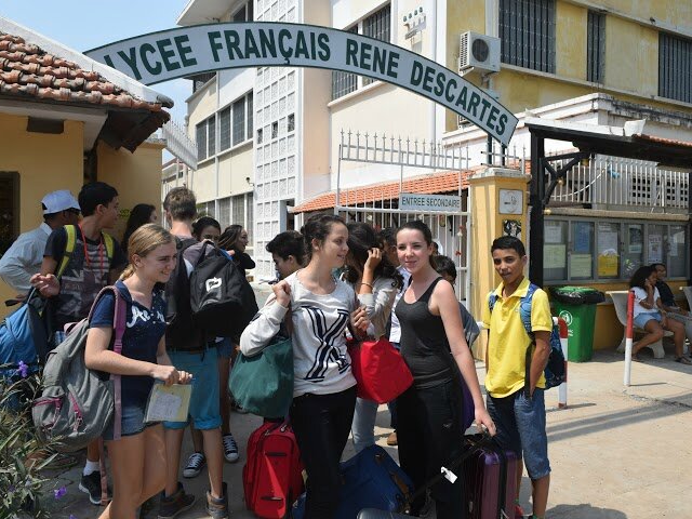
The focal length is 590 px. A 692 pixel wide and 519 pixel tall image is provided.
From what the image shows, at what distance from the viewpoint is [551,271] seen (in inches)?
349

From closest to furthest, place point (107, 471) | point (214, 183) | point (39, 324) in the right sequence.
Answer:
point (39, 324) < point (107, 471) < point (214, 183)

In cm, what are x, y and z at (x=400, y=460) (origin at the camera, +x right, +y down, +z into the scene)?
(31, 112, 328)

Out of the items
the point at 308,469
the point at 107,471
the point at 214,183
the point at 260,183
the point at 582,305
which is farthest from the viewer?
the point at 214,183

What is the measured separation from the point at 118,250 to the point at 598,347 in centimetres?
774

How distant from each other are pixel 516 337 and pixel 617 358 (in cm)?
622

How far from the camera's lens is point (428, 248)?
10.4 feet

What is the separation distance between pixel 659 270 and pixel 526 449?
674 cm

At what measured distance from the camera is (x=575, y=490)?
409cm

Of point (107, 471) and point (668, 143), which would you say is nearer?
point (107, 471)

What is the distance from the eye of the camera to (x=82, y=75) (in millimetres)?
5425

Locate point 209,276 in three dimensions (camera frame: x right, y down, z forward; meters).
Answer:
(-0.82, 0.10, 3.55)

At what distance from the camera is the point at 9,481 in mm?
2304

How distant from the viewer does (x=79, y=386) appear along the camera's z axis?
2656 mm

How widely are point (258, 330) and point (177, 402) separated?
1.64 feet

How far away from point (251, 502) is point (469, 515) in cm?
129

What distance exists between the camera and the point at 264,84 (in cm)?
1996

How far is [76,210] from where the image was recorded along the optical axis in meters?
4.17

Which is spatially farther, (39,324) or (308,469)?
(39,324)

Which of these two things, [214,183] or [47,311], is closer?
[47,311]

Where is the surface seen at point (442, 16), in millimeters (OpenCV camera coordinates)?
(2191, -5493, 13275)

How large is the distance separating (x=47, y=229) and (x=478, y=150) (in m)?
9.02

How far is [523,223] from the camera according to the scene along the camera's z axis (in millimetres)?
8138
